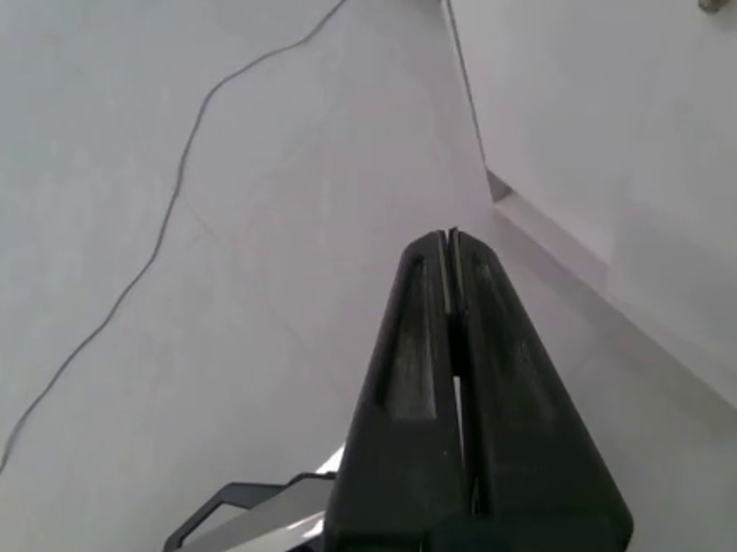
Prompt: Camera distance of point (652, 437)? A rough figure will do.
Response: 68 cm

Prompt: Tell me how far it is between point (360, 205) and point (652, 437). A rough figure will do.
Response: 57 cm

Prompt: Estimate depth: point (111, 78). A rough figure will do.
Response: 133 cm

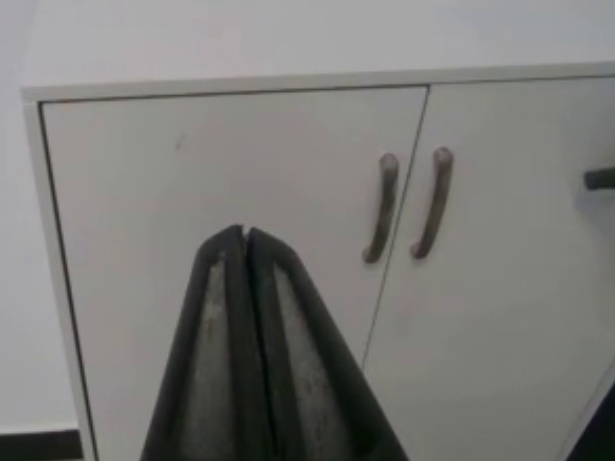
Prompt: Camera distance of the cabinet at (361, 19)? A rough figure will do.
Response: 45 cm

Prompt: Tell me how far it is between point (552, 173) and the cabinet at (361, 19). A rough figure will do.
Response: 15 cm

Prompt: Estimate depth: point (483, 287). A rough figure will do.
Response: 52 cm

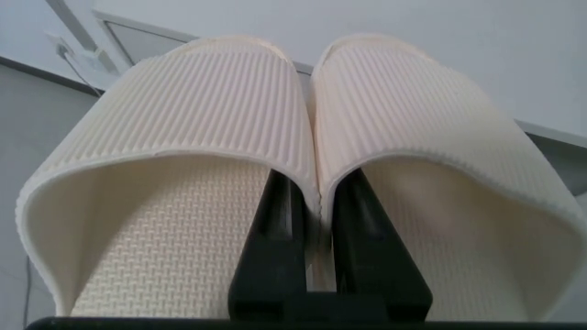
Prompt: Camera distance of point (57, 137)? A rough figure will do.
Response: 106 cm

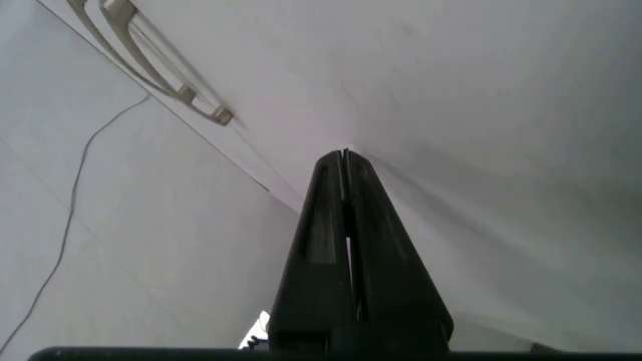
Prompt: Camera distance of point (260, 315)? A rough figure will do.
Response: 73 cm

